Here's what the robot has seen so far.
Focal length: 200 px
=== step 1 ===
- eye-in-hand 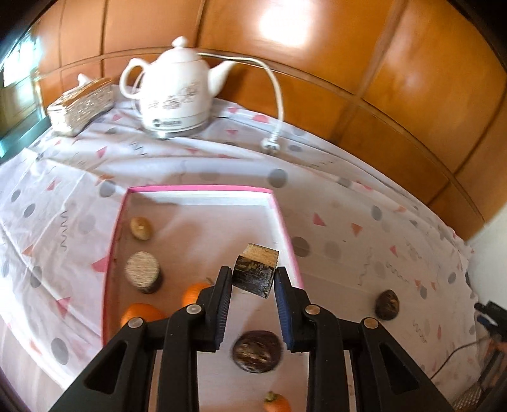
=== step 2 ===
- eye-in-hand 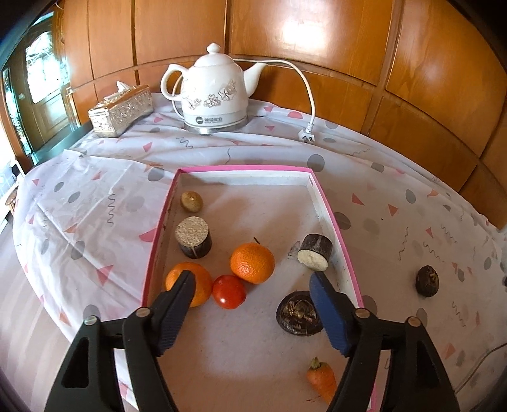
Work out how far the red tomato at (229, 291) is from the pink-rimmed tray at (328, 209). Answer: ~14.2 centimeters
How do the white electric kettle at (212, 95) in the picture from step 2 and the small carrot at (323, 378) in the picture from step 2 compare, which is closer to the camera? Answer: the small carrot
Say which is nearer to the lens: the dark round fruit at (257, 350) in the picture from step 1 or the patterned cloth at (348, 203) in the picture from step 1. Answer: the dark round fruit
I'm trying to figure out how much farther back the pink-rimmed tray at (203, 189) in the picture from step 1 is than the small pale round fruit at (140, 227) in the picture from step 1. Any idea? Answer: ~4.8 centimeters
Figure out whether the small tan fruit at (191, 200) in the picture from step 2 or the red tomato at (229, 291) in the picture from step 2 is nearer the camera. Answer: the red tomato
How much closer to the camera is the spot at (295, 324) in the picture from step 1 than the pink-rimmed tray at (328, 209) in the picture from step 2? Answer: 14.4 centimeters
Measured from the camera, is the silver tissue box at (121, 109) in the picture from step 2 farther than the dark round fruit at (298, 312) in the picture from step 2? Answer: yes
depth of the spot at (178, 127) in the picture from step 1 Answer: ~31.8 centimeters
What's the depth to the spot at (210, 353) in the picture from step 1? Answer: ~14.7 centimeters
